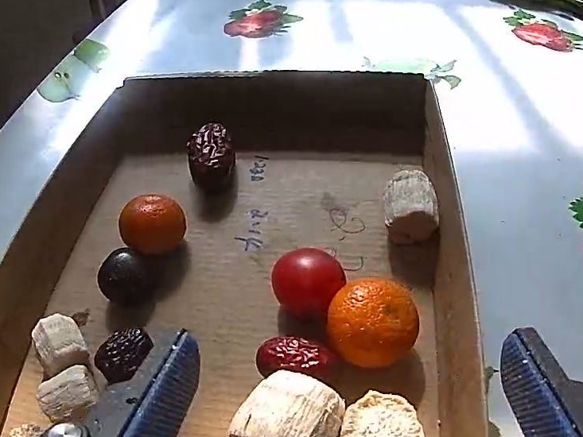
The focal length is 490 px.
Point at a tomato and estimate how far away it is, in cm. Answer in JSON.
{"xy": [306, 278], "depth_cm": 19.4}
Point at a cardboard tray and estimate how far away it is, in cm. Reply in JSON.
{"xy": [320, 142], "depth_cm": 29.6}
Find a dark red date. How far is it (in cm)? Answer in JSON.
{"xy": [209, 149], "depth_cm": 25.6}
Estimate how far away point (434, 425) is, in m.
0.17
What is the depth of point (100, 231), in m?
0.25
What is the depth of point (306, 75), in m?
0.29
